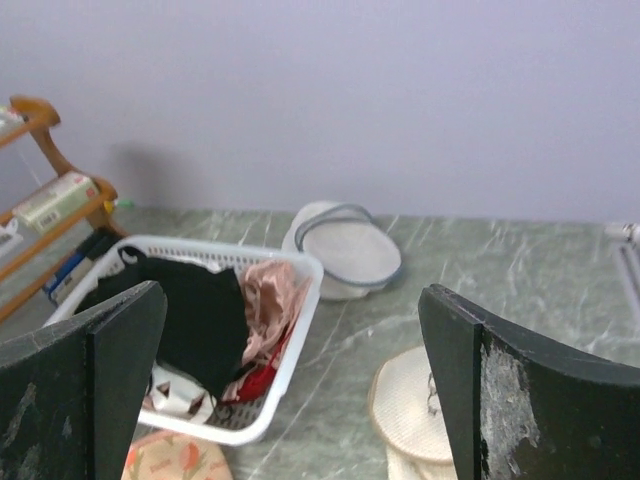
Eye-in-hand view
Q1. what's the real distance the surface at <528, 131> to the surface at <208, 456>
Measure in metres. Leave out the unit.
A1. 0.607

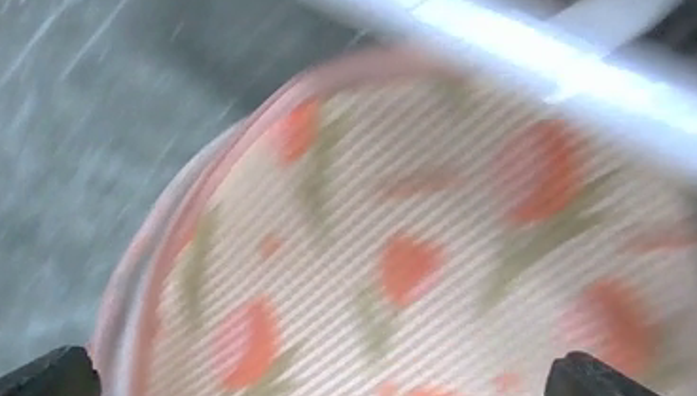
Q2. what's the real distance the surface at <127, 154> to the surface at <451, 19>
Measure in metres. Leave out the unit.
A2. 0.209

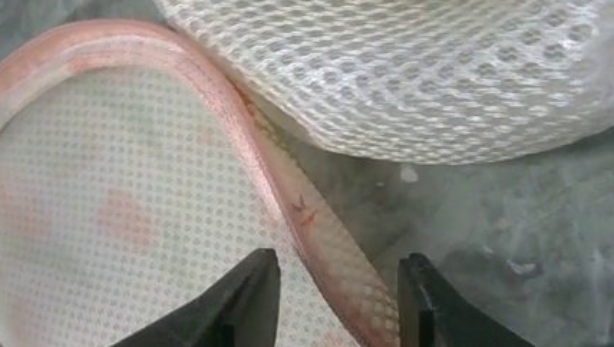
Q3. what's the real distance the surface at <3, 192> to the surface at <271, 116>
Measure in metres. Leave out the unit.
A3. 0.105

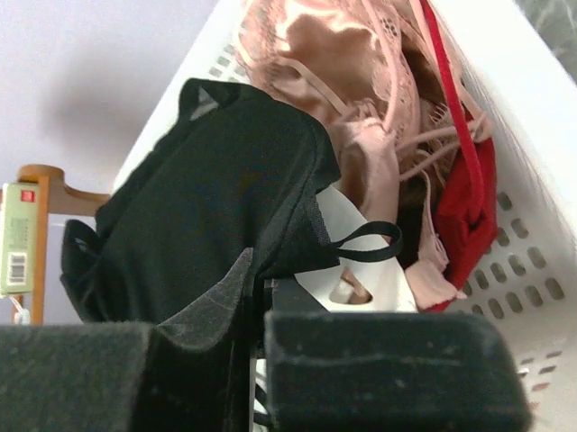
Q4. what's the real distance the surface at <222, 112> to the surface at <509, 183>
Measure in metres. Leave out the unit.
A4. 0.155

